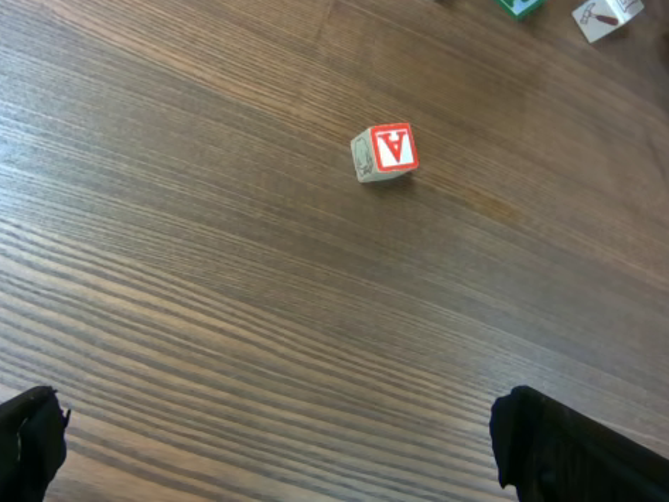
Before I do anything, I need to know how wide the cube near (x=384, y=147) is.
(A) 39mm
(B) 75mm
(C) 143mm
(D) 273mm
A
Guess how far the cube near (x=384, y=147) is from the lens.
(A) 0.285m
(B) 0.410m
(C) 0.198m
A
